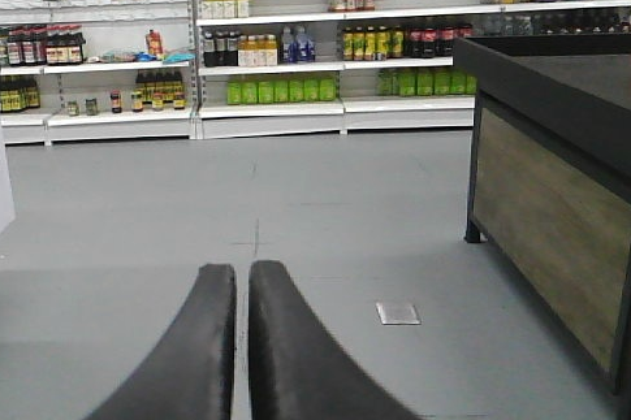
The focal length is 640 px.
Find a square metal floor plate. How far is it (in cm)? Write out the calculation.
Pixel: (392, 312)
Edge pixels: (379, 313), (418, 313)
Apparent span = 418 − 379 = 39 px
Physical span ≈ 11.4 cm
Distance = focal length × physical span / apparent span = 640 × 11.4 / 39 = 187.1 cm
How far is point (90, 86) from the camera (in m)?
4.178
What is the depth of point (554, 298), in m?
1.684
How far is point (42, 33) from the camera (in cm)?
395.7
